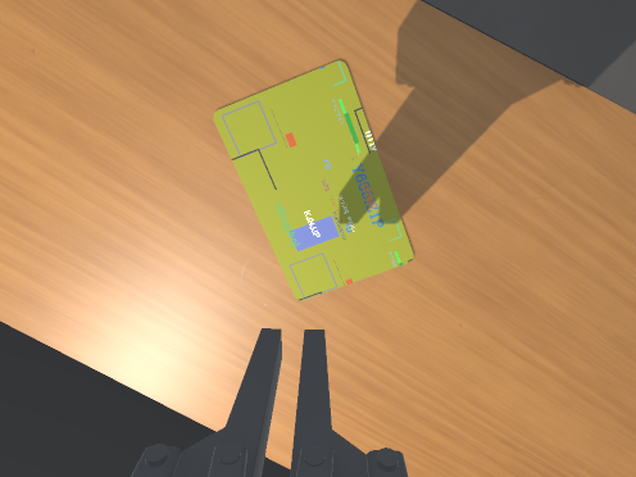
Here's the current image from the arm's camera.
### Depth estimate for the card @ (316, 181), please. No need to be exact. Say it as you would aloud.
Sixteen centimetres

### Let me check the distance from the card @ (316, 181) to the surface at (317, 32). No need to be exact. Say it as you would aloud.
Five centimetres

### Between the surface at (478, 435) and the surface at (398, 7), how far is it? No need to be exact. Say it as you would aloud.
Twenty centimetres

